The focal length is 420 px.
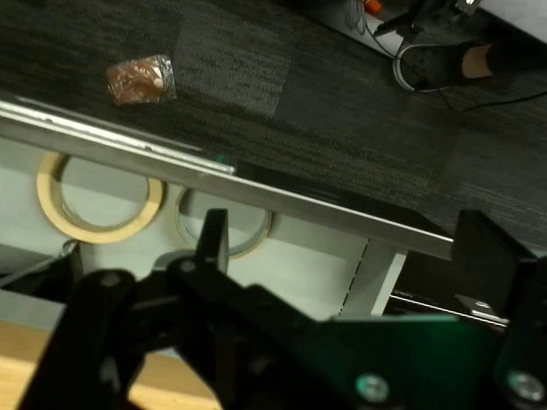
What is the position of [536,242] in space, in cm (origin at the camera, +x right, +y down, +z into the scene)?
(87.7, 12.7, 141.2)

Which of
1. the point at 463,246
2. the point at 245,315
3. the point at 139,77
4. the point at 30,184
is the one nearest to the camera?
the point at 245,315

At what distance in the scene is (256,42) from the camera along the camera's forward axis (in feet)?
3.912

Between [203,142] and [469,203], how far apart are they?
86.3 cm

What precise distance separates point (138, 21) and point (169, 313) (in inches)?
48.23

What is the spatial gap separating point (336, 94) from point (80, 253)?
0.983m

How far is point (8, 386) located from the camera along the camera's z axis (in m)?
0.281

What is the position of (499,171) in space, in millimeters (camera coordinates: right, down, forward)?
(717, -106, 1339)

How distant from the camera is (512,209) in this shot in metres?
1.373

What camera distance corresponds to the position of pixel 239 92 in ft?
3.993

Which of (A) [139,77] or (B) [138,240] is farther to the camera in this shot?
(A) [139,77]

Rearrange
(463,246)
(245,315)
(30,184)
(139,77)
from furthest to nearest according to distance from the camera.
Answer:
(139,77)
(30,184)
(463,246)
(245,315)

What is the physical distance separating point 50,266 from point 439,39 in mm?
1153

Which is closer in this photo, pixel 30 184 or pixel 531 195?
pixel 30 184

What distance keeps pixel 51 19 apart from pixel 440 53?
1.072 m

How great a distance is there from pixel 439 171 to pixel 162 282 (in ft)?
4.368

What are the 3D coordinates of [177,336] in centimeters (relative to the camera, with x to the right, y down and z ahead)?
(-2.7, 3.6, 11.5)

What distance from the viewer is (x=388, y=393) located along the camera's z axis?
67mm

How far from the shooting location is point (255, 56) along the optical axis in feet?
3.938

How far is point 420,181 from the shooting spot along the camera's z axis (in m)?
1.322

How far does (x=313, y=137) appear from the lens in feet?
4.143

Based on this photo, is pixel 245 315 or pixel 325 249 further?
pixel 325 249

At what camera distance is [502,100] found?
1.282m
